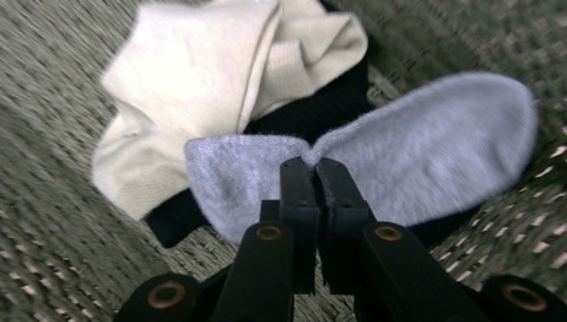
The point at <132, 119> appears at a camera distance of 16.6 cm.
The point at <132, 119> and the point at <157, 202> sit about 4.8 cm from each other.
Subtracting the depth of the point at <157, 202> from that of the point at <36, 52> gives 2.8 cm.
From where the picture was taken, the point at <534, 167> is about 16.0 cm away.
The distance between the camera and the point at <138, 276> comes out to 19.1 cm.
The estimated depth of the point at <110, 260> from the camera is 19.1 cm.
